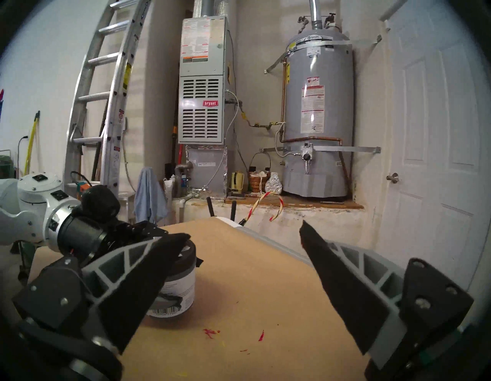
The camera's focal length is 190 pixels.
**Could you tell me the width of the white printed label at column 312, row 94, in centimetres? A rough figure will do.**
approximately 18 cm

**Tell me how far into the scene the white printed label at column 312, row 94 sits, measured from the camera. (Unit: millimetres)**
approximately 1444 mm

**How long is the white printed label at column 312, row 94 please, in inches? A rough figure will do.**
approximately 15 in

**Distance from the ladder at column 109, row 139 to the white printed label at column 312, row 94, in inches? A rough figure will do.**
approximately 60 in

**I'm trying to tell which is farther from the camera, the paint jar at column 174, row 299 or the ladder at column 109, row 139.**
the ladder

